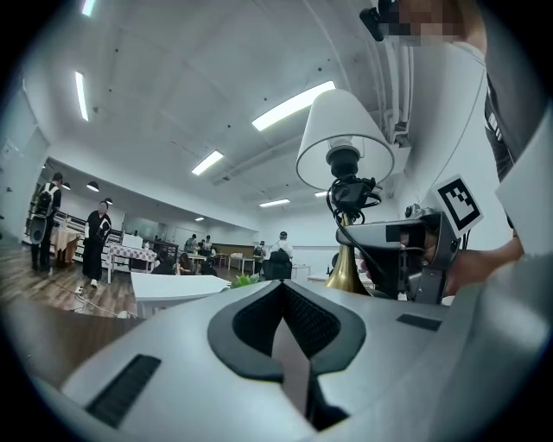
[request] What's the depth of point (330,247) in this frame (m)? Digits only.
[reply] 4.17
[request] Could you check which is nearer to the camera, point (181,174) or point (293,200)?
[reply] point (181,174)
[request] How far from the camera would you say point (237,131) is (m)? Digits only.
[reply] 2.46
